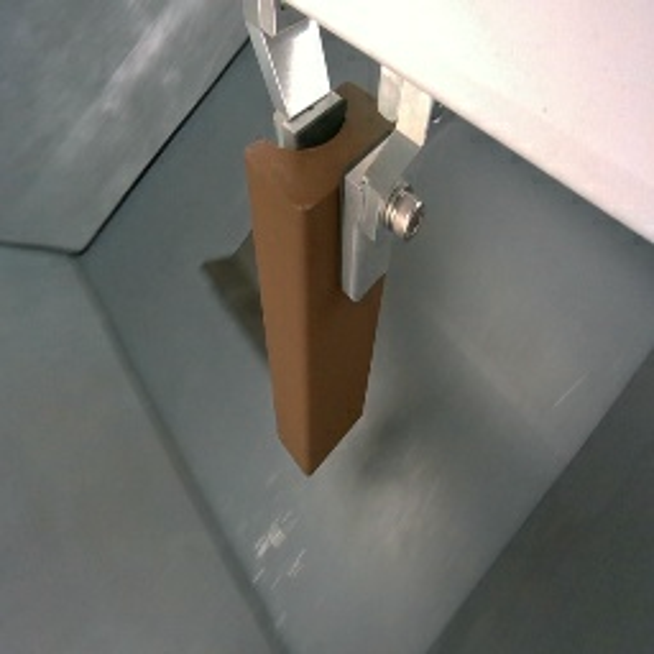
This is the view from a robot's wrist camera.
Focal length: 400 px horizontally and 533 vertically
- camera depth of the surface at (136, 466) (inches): 14.8
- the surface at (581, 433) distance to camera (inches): 12.1
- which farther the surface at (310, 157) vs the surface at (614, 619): surface at (614, 619)
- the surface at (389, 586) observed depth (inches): 12.6
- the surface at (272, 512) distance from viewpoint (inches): 14.3
